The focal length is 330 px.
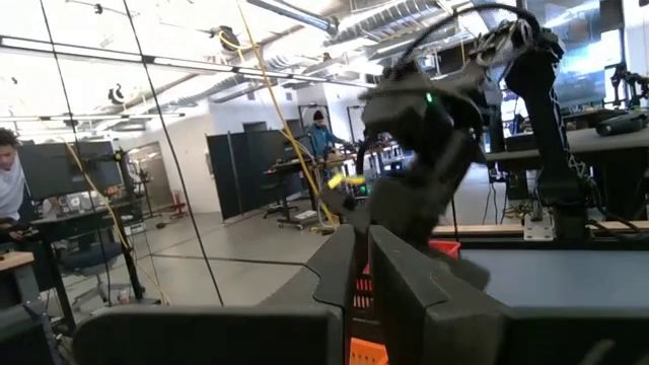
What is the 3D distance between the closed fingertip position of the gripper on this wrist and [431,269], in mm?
39

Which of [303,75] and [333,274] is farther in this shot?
[303,75]

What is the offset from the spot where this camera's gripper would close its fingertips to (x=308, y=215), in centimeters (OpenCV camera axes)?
(-29.7, 43.9, 499.1)

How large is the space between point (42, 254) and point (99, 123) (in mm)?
3067

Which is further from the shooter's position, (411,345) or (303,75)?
(303,75)

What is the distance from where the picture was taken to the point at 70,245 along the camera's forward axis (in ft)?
8.871

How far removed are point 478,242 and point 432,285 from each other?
2.485 feet

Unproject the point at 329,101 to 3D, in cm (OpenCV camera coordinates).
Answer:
(2.8, -135.1, 529.1)

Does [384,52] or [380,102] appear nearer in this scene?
[380,102]

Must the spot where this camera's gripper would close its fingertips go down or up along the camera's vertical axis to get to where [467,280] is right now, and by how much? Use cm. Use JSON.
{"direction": "down", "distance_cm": 6.0}

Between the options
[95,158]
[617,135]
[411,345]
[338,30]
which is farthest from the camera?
[338,30]

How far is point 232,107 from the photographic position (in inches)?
215.20

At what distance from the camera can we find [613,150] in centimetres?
91.2

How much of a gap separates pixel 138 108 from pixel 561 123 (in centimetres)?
571.1

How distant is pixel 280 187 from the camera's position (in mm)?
5324

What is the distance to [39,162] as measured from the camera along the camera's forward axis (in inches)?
91.79

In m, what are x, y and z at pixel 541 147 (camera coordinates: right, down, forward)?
(0.391, -0.070, 0.596)

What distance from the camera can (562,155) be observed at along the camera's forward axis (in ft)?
1.917

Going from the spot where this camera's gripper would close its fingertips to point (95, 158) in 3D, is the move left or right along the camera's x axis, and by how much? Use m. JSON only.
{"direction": "left", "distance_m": 1.790}

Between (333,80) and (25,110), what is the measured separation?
4.029 m

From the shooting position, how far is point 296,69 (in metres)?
5.259

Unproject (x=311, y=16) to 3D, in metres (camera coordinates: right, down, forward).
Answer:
(-0.190, -2.071, 4.001)

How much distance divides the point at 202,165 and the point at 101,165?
291.9 cm

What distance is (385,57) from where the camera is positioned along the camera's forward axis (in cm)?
531.9

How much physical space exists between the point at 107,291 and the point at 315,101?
3.779 meters

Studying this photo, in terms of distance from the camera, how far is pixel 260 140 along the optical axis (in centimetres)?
532.3

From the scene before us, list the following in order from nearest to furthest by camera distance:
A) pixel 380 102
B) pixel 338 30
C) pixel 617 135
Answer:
pixel 380 102, pixel 617 135, pixel 338 30
